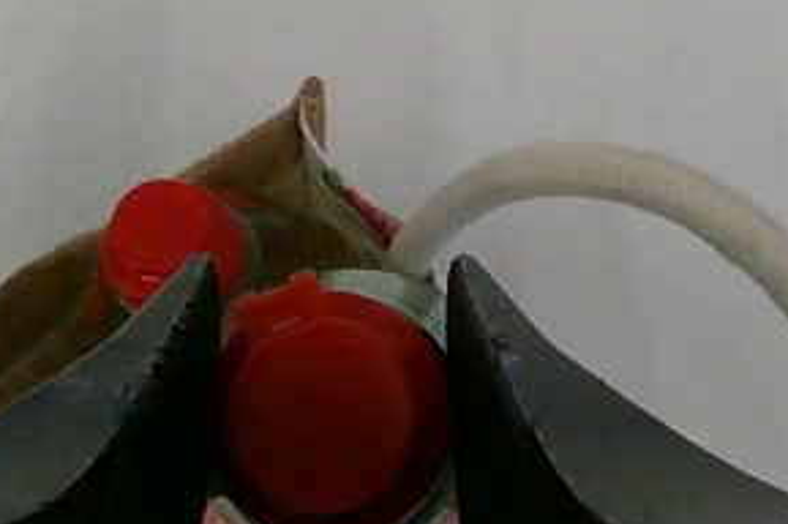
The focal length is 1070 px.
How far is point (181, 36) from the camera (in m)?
0.466
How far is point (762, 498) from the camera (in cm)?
7.3
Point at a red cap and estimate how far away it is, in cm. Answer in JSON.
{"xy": [162, 222], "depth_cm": 22.1}
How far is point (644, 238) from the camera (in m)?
0.425
